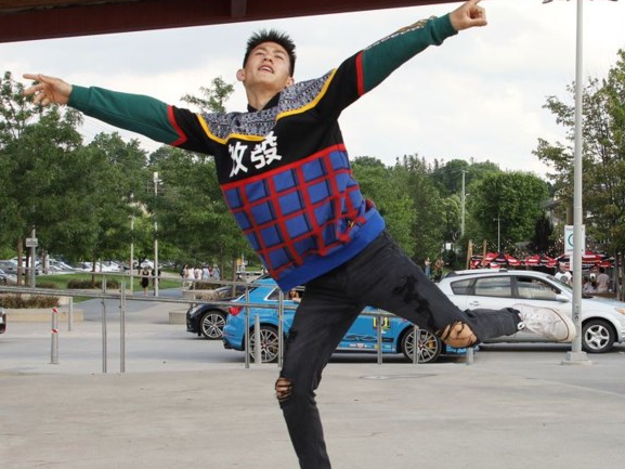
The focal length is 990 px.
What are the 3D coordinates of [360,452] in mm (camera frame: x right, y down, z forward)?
(288, 1317, 5953)

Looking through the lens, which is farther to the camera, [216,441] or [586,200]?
[586,200]

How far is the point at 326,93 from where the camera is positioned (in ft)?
13.1

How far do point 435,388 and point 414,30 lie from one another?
6.54 meters

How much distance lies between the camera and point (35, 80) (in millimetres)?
4561

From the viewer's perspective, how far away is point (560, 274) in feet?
145

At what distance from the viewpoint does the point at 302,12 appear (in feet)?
35.7

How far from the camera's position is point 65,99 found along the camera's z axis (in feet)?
14.7

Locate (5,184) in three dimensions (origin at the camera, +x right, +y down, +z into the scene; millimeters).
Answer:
(-10277, -1667, 33172)

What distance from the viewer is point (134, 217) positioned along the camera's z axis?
45.0 m

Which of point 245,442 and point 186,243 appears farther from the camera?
point 186,243

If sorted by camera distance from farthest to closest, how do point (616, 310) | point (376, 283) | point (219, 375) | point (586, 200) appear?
1. point (586, 200)
2. point (616, 310)
3. point (219, 375)
4. point (376, 283)

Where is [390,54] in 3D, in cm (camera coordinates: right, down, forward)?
(30, -70, 388)

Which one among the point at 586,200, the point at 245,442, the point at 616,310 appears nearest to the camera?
the point at 245,442

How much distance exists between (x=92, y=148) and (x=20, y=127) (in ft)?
8.75

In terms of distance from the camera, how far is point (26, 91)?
4453mm

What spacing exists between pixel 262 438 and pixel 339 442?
1.91ft

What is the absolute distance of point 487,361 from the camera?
17.6 meters

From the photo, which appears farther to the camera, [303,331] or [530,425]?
[530,425]

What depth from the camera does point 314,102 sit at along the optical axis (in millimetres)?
3997

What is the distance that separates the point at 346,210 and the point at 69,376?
26.3ft

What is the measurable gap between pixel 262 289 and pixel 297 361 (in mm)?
13331

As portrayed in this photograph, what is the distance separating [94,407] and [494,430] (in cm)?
351
